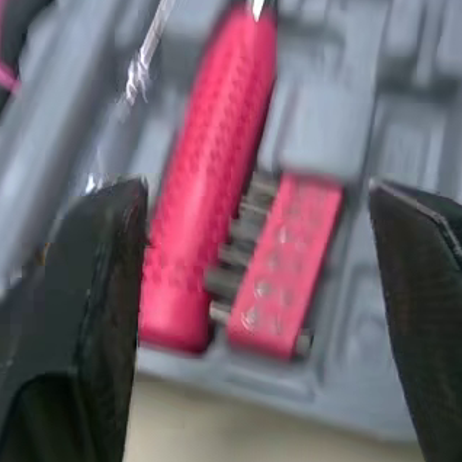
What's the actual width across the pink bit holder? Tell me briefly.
Close to 1.7 centimetres.
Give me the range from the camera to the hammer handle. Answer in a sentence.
I'd say 16.1 centimetres.
